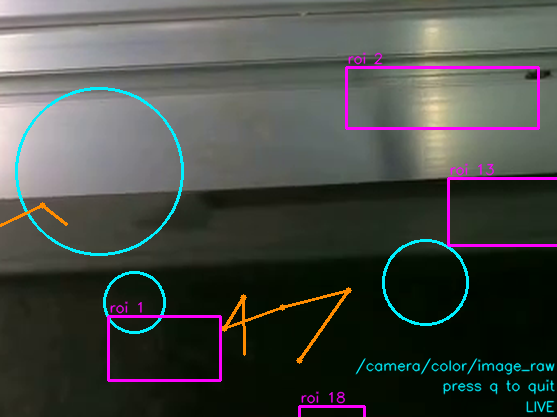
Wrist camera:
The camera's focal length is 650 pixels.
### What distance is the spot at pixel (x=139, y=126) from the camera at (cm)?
20.8 cm.

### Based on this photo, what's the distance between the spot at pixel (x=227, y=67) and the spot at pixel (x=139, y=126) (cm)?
3.5 cm.

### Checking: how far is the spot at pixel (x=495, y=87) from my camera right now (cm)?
22.2 cm.

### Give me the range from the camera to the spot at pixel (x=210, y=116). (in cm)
21.1 cm.

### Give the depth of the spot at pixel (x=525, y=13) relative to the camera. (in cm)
21.6 cm.

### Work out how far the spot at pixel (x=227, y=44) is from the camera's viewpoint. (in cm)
20.6 cm.

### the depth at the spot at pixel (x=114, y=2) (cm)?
19.8 cm.

